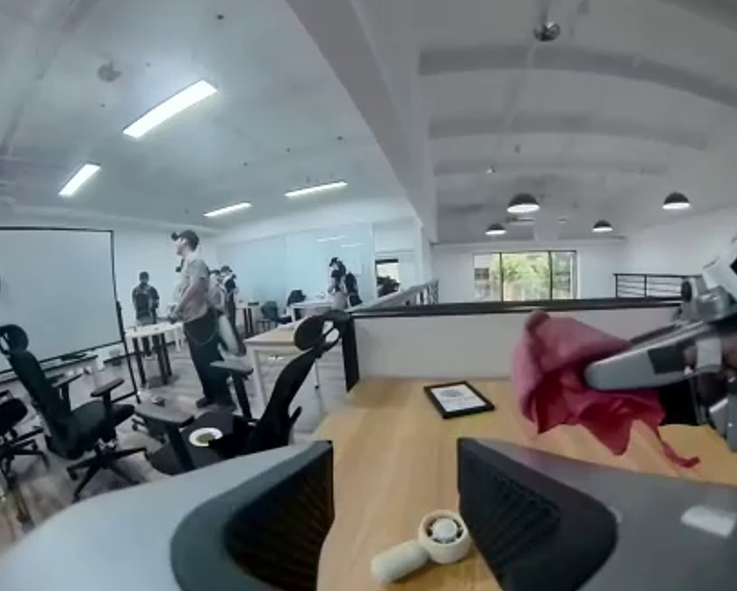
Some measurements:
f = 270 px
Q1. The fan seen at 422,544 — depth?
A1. 277 mm

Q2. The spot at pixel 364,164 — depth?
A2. 5454 mm

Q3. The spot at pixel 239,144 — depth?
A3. 4205 mm

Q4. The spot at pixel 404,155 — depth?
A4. 2238 mm

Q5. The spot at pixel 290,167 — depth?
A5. 5347 mm

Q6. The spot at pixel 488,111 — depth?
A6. 3678 mm

